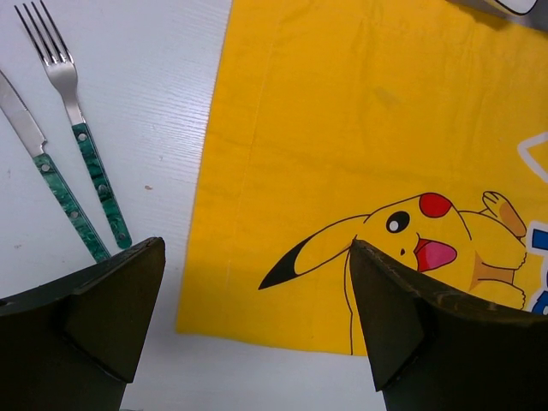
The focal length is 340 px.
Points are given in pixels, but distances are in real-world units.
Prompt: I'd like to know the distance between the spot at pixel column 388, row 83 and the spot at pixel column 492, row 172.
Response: 16.1 centimeters

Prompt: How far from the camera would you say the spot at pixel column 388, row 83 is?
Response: 34.9 centimeters

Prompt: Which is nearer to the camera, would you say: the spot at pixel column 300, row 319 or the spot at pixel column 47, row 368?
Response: the spot at pixel column 47, row 368

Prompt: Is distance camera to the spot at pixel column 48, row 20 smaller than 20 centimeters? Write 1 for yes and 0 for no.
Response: 0

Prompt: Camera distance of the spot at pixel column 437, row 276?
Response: 36.9 centimeters

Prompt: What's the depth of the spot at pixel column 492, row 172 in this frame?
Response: 37.9 centimeters

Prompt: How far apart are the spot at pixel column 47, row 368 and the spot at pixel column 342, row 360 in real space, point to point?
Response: 32.9 centimeters

